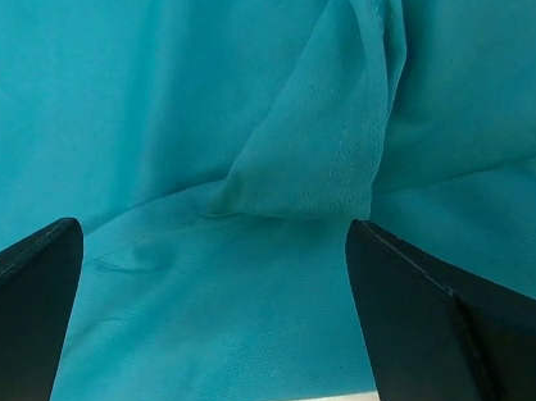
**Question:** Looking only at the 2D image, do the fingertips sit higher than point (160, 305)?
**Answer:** yes

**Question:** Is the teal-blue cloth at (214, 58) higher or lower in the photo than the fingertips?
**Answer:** higher

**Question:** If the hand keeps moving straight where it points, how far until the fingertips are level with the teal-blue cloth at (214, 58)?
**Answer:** 0.065 meters

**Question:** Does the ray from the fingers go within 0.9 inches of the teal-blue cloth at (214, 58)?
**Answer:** yes

